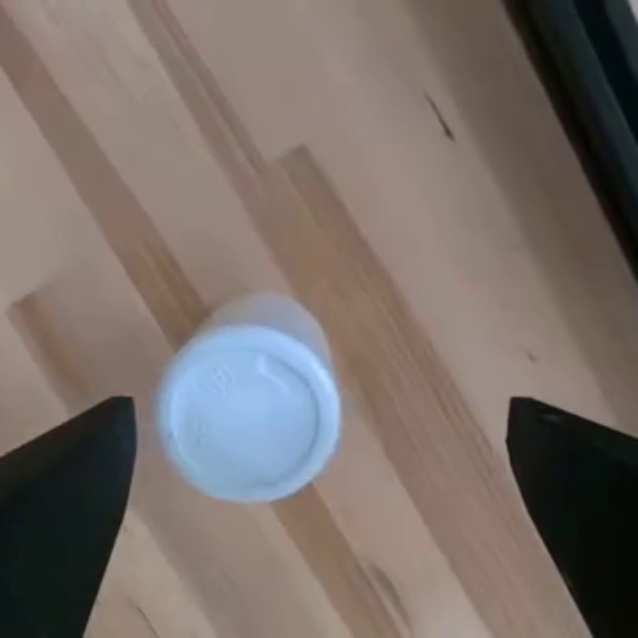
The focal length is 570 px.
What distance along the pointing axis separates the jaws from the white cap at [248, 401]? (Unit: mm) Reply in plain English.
The forward offset of the white cap at [248, 401] from the gripper's fingertips along the approach axis is 8 mm.
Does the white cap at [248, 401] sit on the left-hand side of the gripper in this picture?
yes
